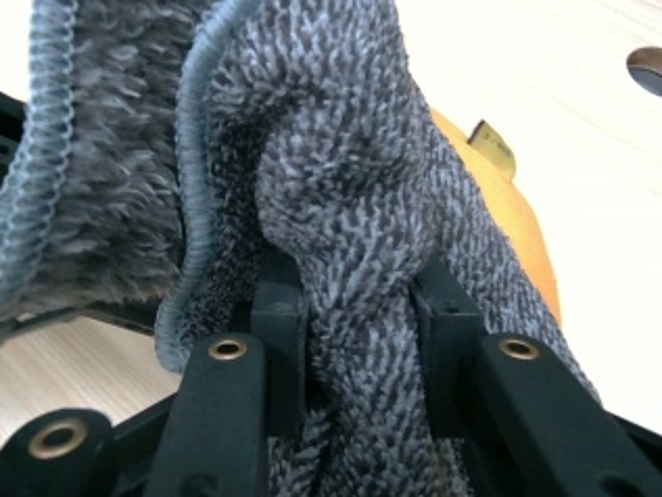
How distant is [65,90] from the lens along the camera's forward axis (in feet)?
0.248

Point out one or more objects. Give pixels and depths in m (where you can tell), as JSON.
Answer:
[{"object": "grey towel", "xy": [345, 197], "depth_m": 0.078}, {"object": "orange cloth", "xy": [514, 218]}]

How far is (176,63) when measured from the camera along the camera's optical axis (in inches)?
3.20

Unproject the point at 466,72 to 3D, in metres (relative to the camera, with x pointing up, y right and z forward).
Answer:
(0.116, 0.089, 0.303)

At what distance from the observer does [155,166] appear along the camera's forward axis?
0.086m

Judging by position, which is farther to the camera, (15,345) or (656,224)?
(656,224)

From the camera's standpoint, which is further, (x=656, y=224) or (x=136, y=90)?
(x=656, y=224)

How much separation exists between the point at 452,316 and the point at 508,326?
35mm

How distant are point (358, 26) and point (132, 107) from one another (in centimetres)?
4.2

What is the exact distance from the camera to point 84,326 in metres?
0.208

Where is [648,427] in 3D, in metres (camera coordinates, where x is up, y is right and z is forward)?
(-0.080, 0.141, 0.209)

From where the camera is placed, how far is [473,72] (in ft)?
0.996

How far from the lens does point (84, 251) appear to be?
0.277ft

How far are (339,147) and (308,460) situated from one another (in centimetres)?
5.4

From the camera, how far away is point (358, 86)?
0.242 feet

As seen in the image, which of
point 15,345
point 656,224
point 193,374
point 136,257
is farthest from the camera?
point 656,224

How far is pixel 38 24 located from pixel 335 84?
0.051m

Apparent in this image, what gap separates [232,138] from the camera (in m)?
0.080
